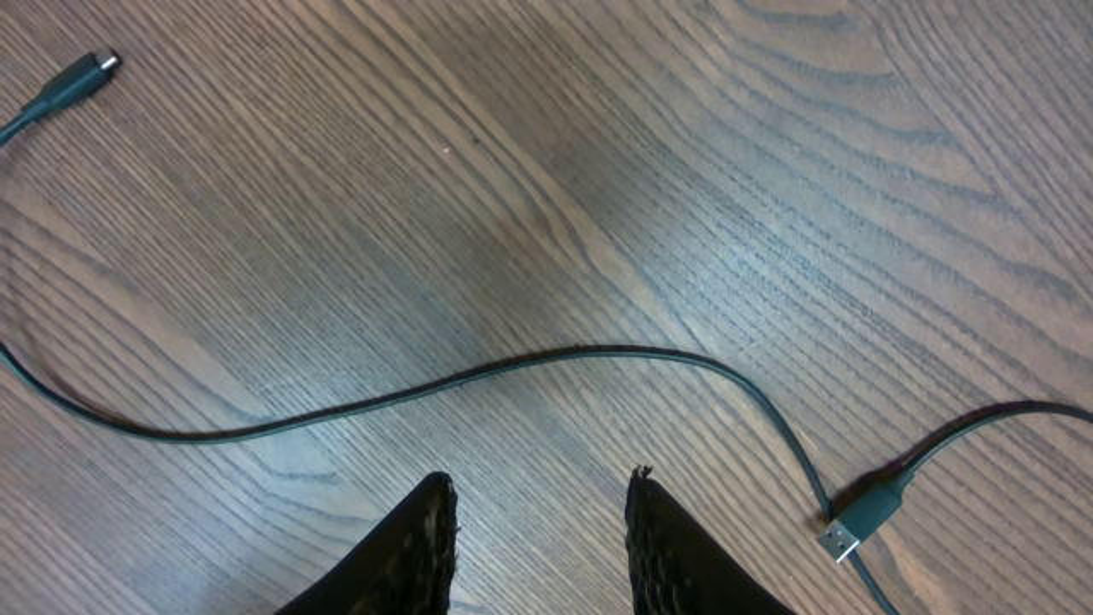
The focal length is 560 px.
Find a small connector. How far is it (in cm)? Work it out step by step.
Position in the image: (859, 520)
Edge pixels: (825, 549), (903, 482)
Size in the image = √((903 − 825)² + (549 − 482)²) = 103 px
True size ≈ 4.4 cm
Depth = focal length × true size ÷ size in the image = 560 × 4.4 ÷ 103 = 23.9 cm
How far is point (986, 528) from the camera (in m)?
0.245
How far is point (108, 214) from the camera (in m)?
0.235
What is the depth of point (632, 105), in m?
0.218
